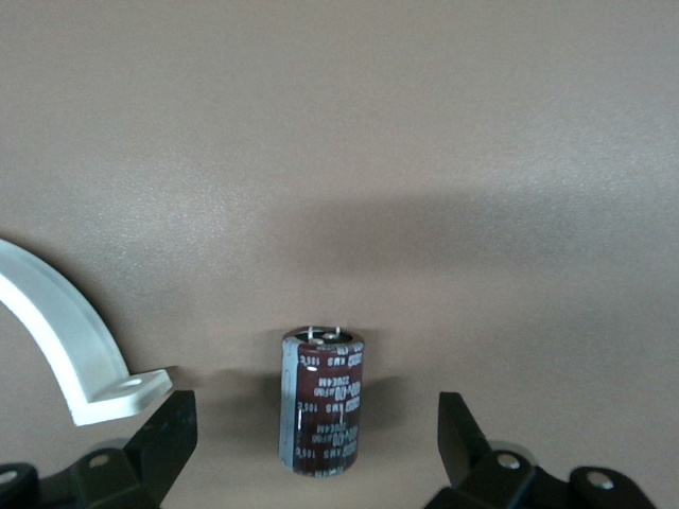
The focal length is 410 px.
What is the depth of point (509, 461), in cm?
10.3
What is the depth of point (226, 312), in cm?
16.5
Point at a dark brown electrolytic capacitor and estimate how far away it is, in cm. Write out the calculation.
Location: (321, 404)
Edges: (280, 399), (360, 404)
Size in the image = √((360 − 280)² + (404 − 399)²) = 80 px
True size ≈ 2.8 cm
Depth = focal length × true size ÷ size in the image = 410 × 2.8 ÷ 80 = 14.3 cm
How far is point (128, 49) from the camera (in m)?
0.16
